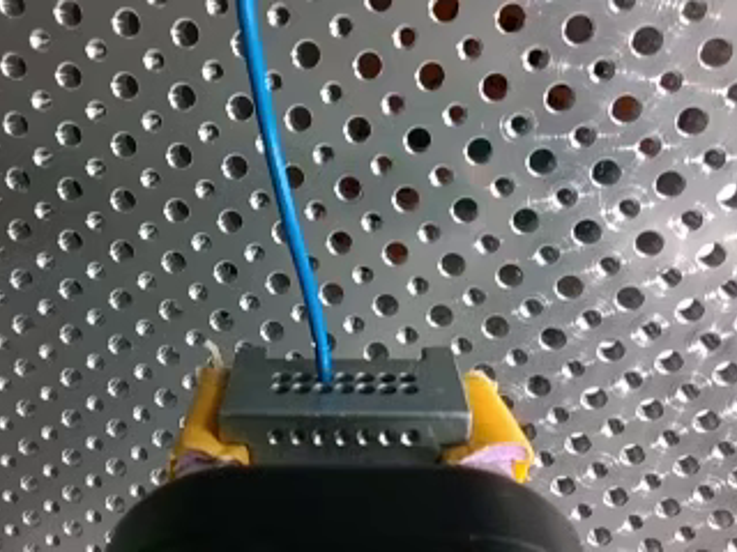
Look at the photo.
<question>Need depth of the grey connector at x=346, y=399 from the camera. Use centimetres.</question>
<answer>11.3 centimetres.</answer>
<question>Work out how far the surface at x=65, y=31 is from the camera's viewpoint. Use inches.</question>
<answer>9.0 inches.</answer>
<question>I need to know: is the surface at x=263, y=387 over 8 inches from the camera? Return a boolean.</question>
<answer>False</answer>
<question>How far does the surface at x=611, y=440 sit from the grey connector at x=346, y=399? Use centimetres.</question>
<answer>18.1 centimetres.</answer>
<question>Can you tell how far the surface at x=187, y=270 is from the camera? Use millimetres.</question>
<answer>255 millimetres.</answer>
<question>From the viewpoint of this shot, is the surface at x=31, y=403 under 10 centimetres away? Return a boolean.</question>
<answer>False</answer>
